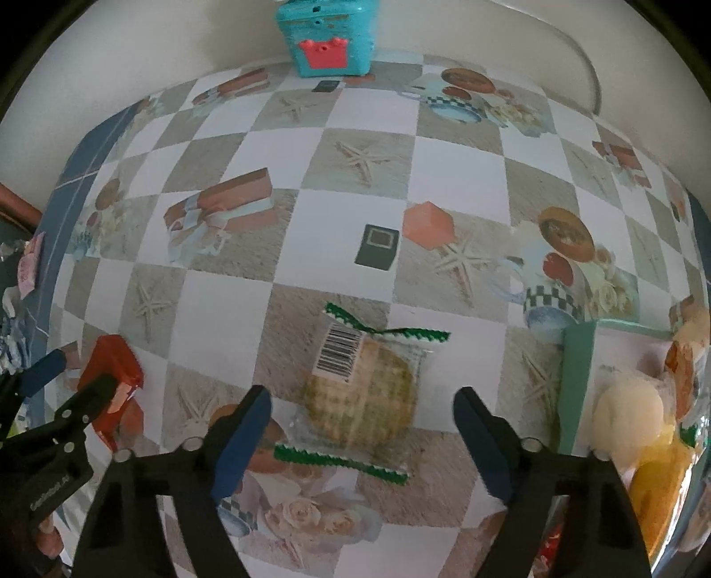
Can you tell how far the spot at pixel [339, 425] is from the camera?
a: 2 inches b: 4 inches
b
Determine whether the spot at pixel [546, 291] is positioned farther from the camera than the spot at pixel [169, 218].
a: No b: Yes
a
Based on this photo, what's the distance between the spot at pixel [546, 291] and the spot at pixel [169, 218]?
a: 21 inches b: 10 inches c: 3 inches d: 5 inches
b
